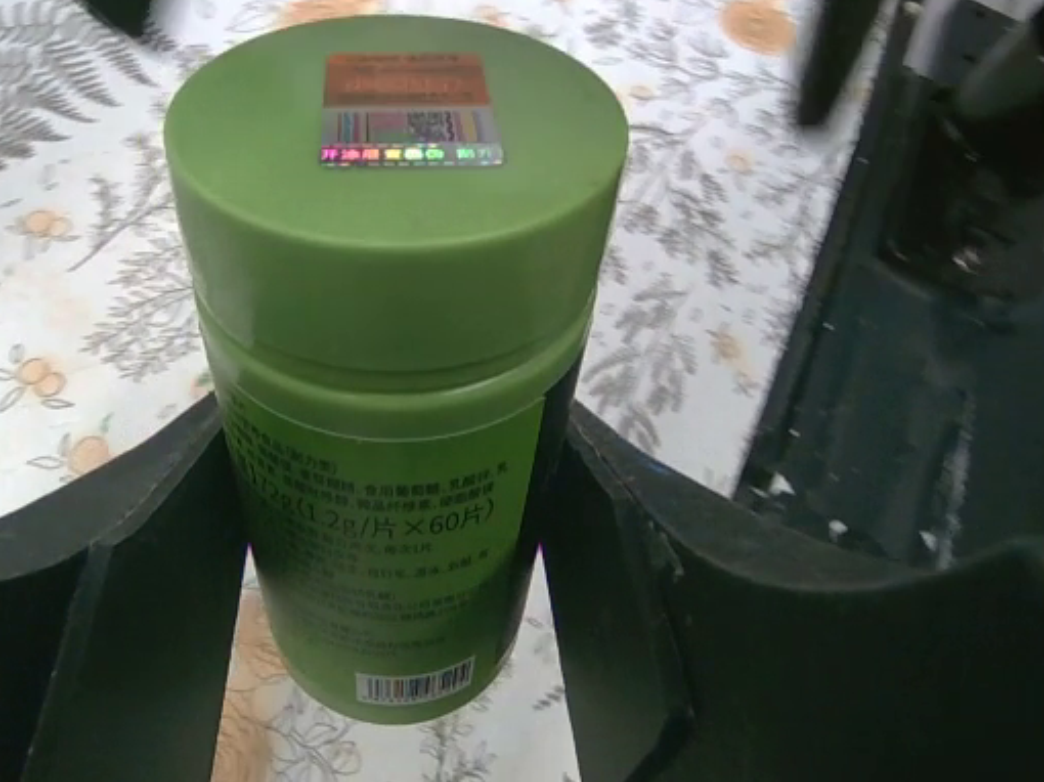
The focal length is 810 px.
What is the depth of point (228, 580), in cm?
12.4
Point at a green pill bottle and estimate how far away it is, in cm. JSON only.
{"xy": [400, 183], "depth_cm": 7.5}
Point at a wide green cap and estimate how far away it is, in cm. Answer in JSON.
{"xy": [441, 267], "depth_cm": 7.1}
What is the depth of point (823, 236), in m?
0.349
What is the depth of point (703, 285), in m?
0.327
